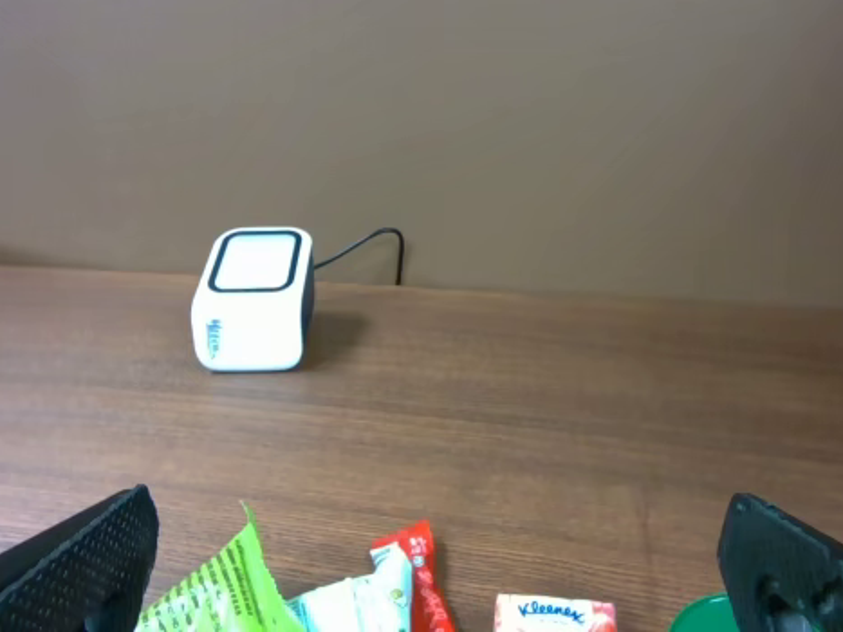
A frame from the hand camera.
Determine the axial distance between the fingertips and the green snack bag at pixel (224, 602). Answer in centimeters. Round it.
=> 10 centimeters or so.
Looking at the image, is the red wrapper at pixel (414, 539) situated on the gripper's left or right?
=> Left!
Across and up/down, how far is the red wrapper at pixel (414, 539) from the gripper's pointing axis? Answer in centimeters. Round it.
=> The gripper should go 1 centimeter to the left and 16 centimeters down.
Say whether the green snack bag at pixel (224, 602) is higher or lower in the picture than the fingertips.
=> The green snack bag at pixel (224, 602) is lower in the picture.
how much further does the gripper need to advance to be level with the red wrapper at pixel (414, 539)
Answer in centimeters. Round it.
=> I'd say 15 centimeters.
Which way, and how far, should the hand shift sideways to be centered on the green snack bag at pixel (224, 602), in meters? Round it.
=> 0.09 meters to the left, roughly.
